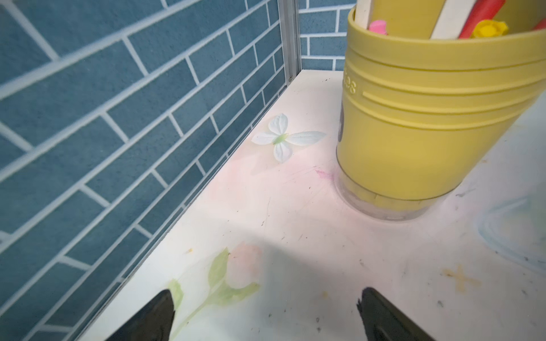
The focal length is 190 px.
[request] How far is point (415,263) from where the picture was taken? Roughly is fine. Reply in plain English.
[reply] Maybe 168 mm.
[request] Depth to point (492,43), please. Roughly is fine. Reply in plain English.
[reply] 80 mm or so.
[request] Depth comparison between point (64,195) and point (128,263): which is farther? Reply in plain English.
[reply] Probably point (128,263).
